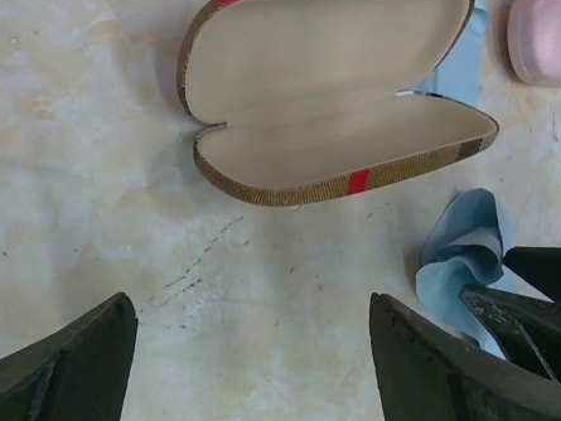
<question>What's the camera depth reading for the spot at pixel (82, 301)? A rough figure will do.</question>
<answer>8in</answer>
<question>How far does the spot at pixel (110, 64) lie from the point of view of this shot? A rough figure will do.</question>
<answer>8in</answer>
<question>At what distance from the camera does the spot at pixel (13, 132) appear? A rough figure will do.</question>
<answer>7in</answer>
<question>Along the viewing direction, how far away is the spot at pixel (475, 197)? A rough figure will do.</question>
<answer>12in</answer>
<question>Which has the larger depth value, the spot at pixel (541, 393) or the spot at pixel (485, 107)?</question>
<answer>The spot at pixel (485, 107)</answer>
